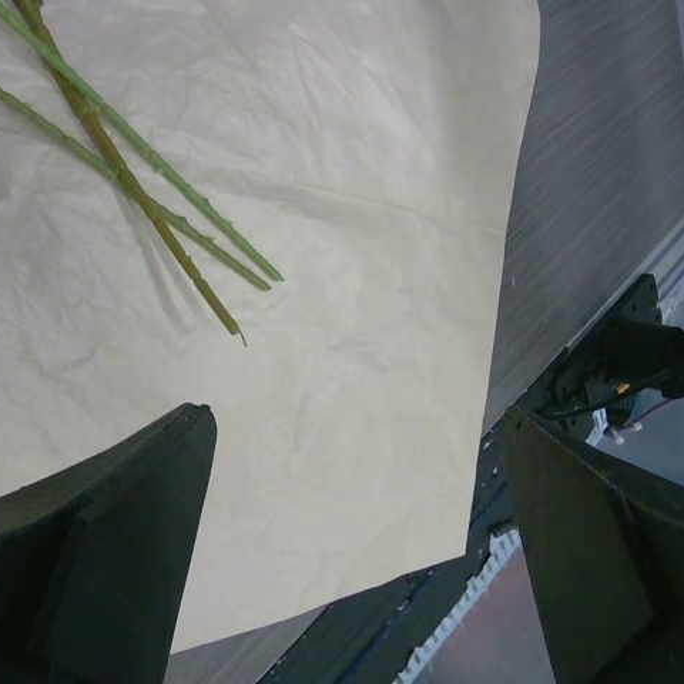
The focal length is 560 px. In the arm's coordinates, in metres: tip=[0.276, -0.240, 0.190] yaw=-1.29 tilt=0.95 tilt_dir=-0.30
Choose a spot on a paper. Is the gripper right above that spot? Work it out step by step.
Paper: at (349, 128)
Going straight down, the gripper lands at: (153, 345)
Gap right in the image: about 0.121 m
Gap up in the image: about 0.124 m
Image right, in the arm's axes = (cos(yaw), sin(yaw)) = (cos(-1.29), sin(-1.29)) = (0.277, -0.961)
Image up, in the arm's axes = (-sin(yaw), cos(yaw)) = (0.961, 0.277)
Move = gap right * image right + gap up * image up = 0.121 * (0.277, -0.961) + 0.124 * (0.961, 0.277) = (0.153, -0.082) m
New position = tip + move = (0.276, -0.240) + (0.153, -0.082) = (0.429, -0.322) m
Length of the move = sqrt(0.153^2 + (-0.082)^2) = 0.174 m
Lined up (within 0.02 m)? 0.174 >= 0.02, so no
